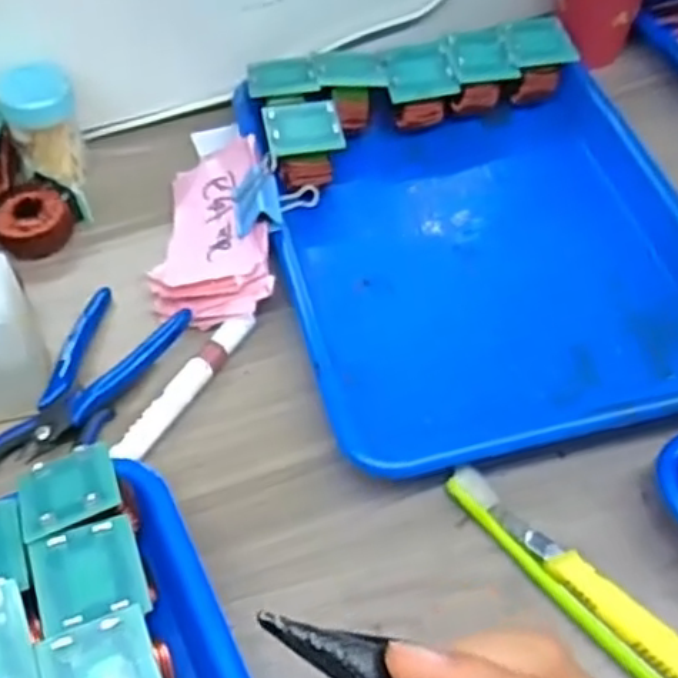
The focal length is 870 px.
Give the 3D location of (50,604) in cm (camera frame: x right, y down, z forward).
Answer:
(-12.1, 11.2, 35.9)

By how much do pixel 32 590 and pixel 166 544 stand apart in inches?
2.46

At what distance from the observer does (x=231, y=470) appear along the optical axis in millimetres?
448

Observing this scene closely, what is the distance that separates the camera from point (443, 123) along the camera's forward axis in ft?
2.095

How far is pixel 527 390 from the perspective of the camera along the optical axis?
0.487m

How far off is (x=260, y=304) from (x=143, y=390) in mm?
85

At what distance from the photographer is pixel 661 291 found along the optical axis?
0.532 meters

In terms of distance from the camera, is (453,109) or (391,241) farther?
(453,109)

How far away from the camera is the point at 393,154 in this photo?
0.617m

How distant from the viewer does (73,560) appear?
0.372m

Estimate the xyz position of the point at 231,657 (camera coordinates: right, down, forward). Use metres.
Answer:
(-0.046, 0.137, 0.369)

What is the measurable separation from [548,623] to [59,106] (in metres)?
0.413

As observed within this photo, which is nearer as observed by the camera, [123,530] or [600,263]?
[123,530]

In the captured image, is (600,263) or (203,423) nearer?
(203,423)

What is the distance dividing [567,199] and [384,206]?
0.401 feet

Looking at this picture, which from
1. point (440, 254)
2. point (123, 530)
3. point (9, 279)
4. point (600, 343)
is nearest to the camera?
point (123, 530)

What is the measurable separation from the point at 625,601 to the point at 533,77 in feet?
1.243

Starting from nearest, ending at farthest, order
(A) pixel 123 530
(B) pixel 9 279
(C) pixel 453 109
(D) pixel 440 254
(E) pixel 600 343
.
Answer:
(A) pixel 123 530
(B) pixel 9 279
(E) pixel 600 343
(D) pixel 440 254
(C) pixel 453 109

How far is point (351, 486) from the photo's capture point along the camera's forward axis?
44.8 cm

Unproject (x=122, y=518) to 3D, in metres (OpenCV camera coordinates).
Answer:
(-0.097, 0.081, 0.384)

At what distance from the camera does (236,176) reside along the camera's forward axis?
55.1 cm

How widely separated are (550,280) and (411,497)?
0.180 meters

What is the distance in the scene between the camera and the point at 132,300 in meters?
0.529
